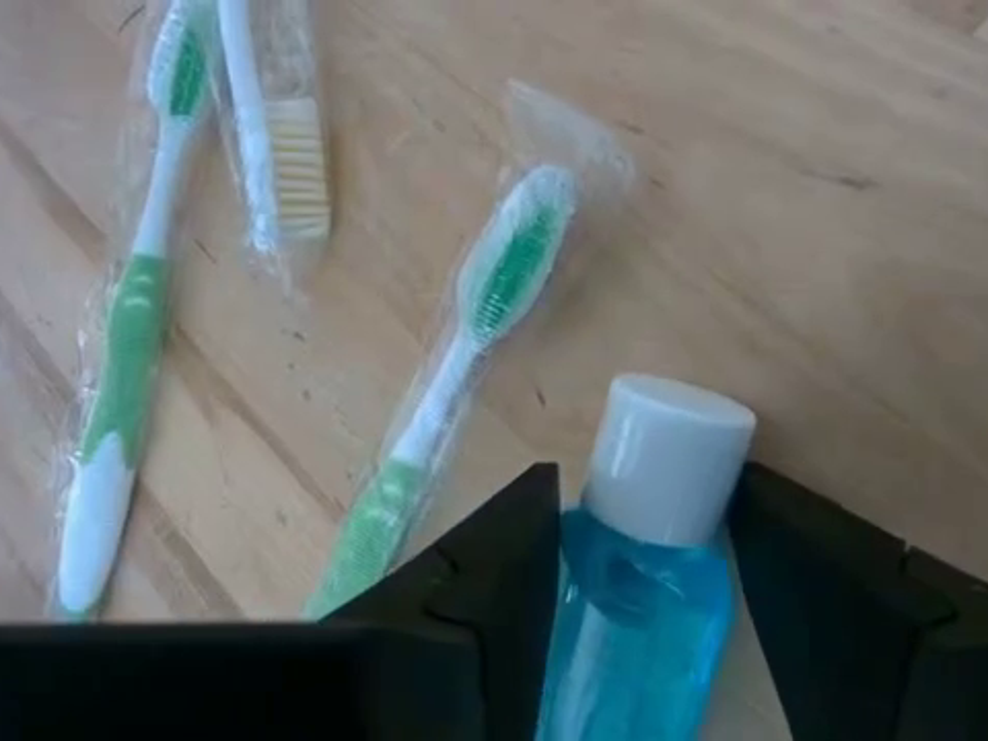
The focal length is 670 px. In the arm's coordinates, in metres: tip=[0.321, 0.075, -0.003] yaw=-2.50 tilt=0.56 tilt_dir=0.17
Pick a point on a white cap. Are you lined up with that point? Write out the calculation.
White cap: at (669, 462)
Going straight down, the gripper lands at: (646, 487)
Gap right in the picture ≈ 0.010 m
Gap up in the picture ≈ 0.009 m
Picture right, in the arm's axes = (cos(yaw), sin(yaw)) = (cos(-2.50), sin(-2.50)) = (-0.801, -0.598)
Picture up, in the arm's axes = (-sin(yaw), cos(yaw)) = (0.598, -0.801)
Move = gap right · picture right + gap up · picture up = 0.010 · (-0.801, -0.598) + 0.009 · (0.598, -0.801) = (-0.003, -0.013) m
Goal = tip + move = (0.321, 0.075) + (-0.003, -0.013) = (0.318, 0.062) m
Distance to move = √((-0.003)² + (-0.013)²) = 0.013 m
Lined up (within 0.02 m)? 0.013 < 0.02, so yes
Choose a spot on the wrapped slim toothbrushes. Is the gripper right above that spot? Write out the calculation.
Wrapped slim toothbrushes: at (435, 402)
Going straight down, the gripper lands at: (646, 487)
Gap right in the picture ≈ -0.046 m
Gap up in the picture ≈ 0.010 m
Picture right, in the arm's axes = (cos(yaw), sin(yaw)) = (cos(-2.50), sin(-2.50)) = (-0.801, -0.598)
Picture up, in the arm's axes = (-sin(yaw), cos(yaw)) = (0.598, -0.801)
Move = gap right · picture right + gap up · picture up = -0.046 · (-0.801, -0.598) + 0.010 · (0.598, -0.801) = (0.043, 0.019) m
Goal = tip + move = (0.321, 0.075) + (0.043, 0.019) = (0.364, 0.094) m
Distance to move = √(0.043² + 0.019²) = 0.047 m
Lined up (within 0.02 m)? 0.047 ≥ 0.02, so no
